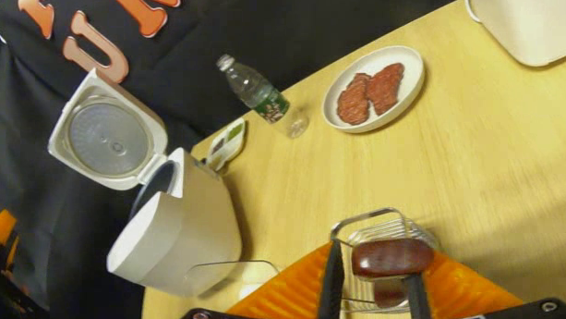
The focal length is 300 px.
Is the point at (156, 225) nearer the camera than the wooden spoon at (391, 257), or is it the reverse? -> The wooden spoon at (391, 257).
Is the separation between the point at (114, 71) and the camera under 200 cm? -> Yes.
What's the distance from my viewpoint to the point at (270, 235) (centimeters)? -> Around 48.3 cm.
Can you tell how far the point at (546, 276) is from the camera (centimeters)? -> Around 16.3 cm.
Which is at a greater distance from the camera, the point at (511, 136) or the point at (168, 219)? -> The point at (168, 219).
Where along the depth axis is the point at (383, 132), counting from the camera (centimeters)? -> Around 43.1 cm.
